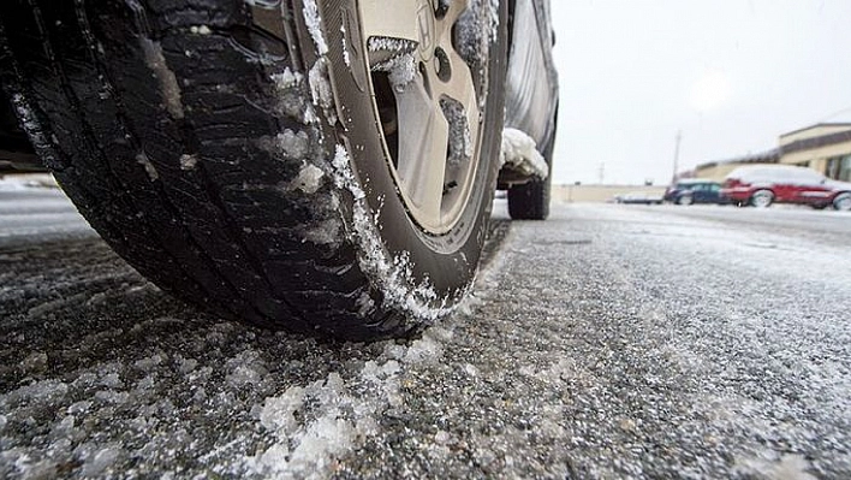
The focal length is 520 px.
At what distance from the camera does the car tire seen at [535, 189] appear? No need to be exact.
276 centimetres
